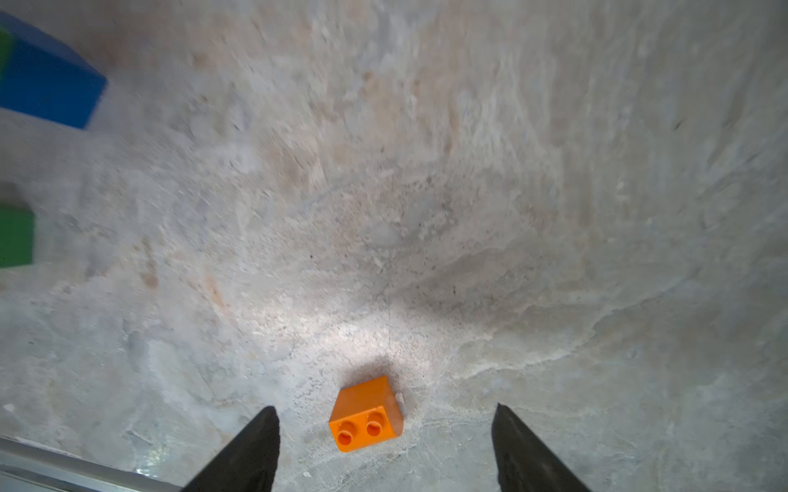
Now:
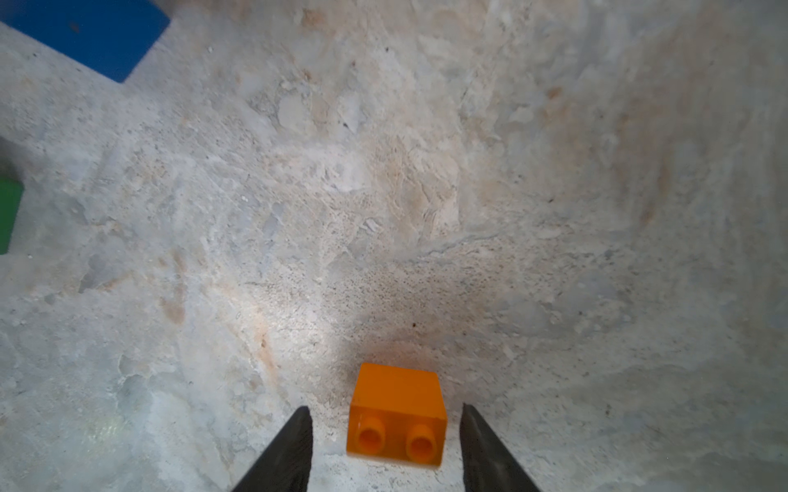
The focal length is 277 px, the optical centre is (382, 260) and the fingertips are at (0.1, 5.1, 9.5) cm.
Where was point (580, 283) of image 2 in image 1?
[415, 204]
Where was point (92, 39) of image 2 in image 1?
[54, 102]
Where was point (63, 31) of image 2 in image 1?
[34, 101]
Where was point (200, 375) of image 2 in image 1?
[177, 322]
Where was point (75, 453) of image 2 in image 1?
[105, 396]
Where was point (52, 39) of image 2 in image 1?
[32, 109]
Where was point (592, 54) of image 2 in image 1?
[386, 44]
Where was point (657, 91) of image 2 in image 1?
[435, 59]
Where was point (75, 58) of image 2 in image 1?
[49, 119]
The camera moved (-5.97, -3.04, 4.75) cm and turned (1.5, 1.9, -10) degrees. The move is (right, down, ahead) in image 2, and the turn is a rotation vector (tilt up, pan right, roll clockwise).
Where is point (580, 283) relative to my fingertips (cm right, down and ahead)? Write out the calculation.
In image 1: (415, 204)
Lens distortion: small
Without the rotation = (415, 204) rotated by (-1.5, -1.9, 10) degrees = (414, 217)
Disparity in x = 414 − 580 = -166 px
Pixels from centre = 414 − 382 = 32 px
Depth = (focal length × move right − pixels from centre × move ahead) ÷ disparity = (277 × (-5.97) − 32 × 4.75) ÷ (-166) = (-1653.69 − 152) ÷ (-166) = -1805.69 ÷ (-166) = 10.9 cm
Right of the camera = (x − centre x) × depth ÷ focal length = (580 − 382) × 10.9 ÷ 277 = 7.8 cm
Down from the camera = (y − centre y) × depth ÷ focal length = (283 − 260) × 10.9 ÷ 277 = 0.9 cm
Offset = (right, down, depth) − fingertips = (7.8, 0.9, 10.9) − (0.1, 5.1, 9.5) = (7.7, -4.2, 1.4) cm
If I closed now, would that point be between the fingertips? no
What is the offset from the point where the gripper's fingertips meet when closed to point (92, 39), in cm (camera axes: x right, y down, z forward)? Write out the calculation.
In image 1: (54, 102)
Lens distortion: small, but non-square pixels can throw off triangulation
Depth ≈ 9.5 cm
Right of the camera ≈ -9.9 cm
Down from the camera ≈ -7.1 cm
Offset = (right, down, depth) − fingertips = (-9.9, -7.1, 9.5) − (0.1, 5.1, 9.5) = (-10.0, -12.2, 0.0) cm
If I closed now, would that point be between the fingertips? no
